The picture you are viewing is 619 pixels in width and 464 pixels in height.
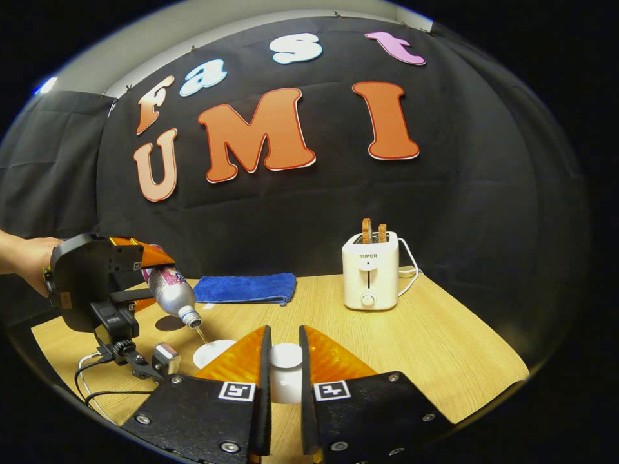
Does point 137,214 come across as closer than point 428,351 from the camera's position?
No

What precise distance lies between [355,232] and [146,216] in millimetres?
879

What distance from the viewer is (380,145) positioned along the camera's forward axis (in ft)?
1.753

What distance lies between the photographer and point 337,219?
2.042 ft

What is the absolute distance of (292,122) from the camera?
55.0 cm

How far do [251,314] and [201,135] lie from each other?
703 millimetres

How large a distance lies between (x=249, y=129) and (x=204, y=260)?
22.73 inches

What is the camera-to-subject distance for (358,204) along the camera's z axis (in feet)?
1.974

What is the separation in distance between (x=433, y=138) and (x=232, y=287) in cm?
84.0

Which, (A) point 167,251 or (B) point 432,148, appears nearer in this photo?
(B) point 432,148

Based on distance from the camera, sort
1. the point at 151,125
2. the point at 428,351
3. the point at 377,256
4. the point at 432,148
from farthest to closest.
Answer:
the point at 151,125
the point at 432,148
the point at 377,256
the point at 428,351

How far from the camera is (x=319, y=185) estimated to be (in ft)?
1.973

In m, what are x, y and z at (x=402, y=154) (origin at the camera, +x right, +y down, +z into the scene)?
(0.283, -0.260, 0.529)

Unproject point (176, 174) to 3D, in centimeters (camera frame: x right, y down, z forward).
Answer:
(-50.4, -26.1, 64.1)

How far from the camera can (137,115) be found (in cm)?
59.0

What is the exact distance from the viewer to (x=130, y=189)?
0.682 metres

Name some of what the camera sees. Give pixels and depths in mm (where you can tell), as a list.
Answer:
- toaster (371,270): 407 mm
- cloth (245,288): 595 mm
- teacup lid (285,356)
- coaster (167,323): 394 mm
- table (448,348)
- tilted water bottle (172,293)

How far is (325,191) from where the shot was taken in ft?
1.979
